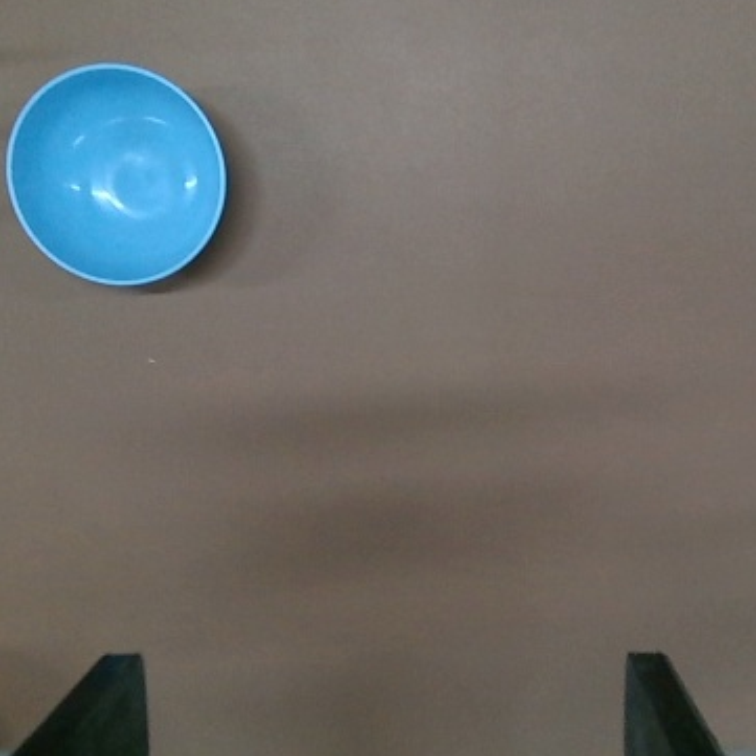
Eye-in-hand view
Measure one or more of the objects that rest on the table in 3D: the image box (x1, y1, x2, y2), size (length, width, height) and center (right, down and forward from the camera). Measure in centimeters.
blue bowl: [6, 63, 226, 285]; [13.4, 12.5, 5.0]; [-16.6, -13.0, 54.2] cm

